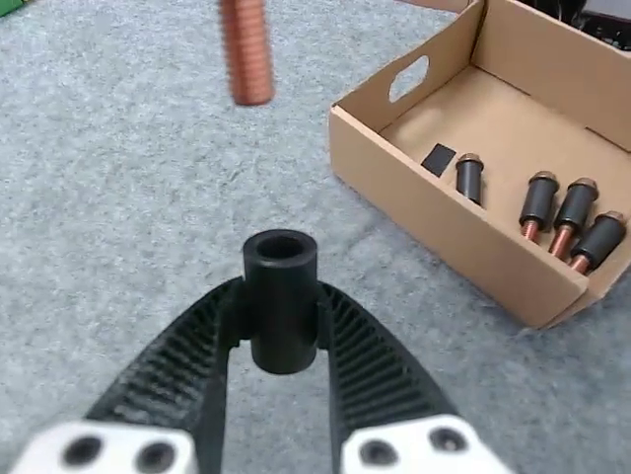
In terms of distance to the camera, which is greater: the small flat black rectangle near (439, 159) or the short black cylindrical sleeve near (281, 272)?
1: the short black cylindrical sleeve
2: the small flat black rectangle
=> 2
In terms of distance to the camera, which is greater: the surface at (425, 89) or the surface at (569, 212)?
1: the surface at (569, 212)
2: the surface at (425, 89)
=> 2
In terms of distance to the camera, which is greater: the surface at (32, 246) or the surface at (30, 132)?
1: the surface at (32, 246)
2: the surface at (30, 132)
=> 2
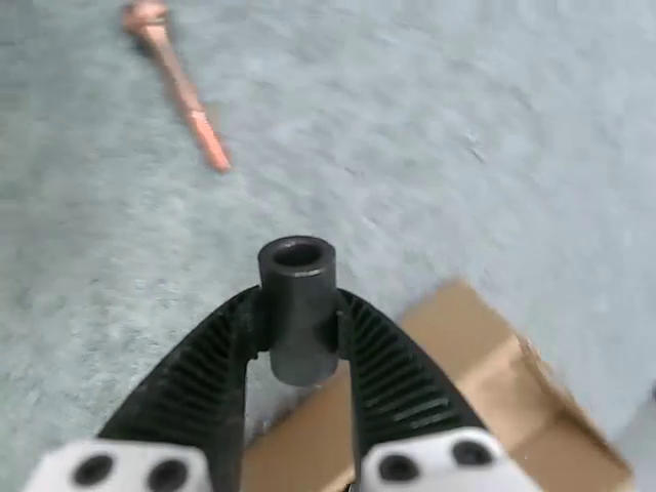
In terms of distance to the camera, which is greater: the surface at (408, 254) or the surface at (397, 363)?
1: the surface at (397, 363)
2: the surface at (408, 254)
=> 2
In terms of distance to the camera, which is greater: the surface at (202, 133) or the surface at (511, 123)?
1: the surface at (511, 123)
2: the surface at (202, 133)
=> 1
